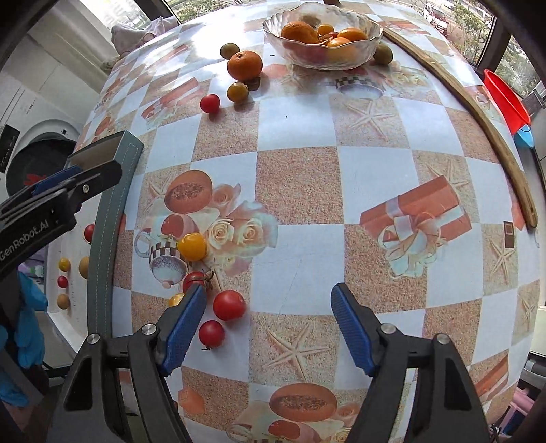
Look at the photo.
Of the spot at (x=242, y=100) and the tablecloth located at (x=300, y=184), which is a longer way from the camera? The spot at (x=242, y=100) is deeper.
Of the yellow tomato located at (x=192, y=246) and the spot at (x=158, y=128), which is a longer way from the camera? The spot at (x=158, y=128) is deeper.
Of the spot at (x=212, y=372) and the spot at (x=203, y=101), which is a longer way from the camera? The spot at (x=203, y=101) is deeper.
